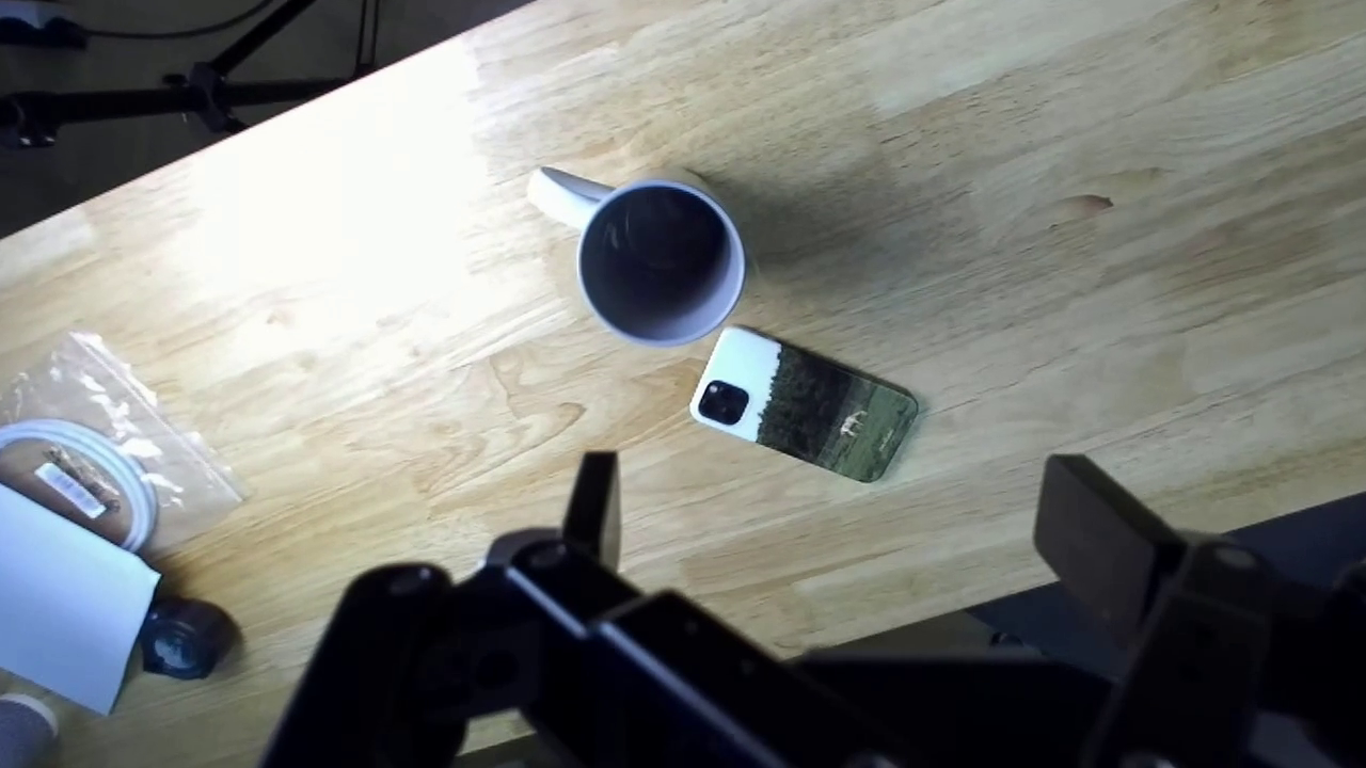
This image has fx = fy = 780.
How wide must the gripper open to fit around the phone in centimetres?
Around 7.6 cm.

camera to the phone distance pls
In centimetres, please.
Around 54.6 cm.

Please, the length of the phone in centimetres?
Around 15.1 cm.

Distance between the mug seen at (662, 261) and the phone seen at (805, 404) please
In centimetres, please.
Around 14.0 cm.

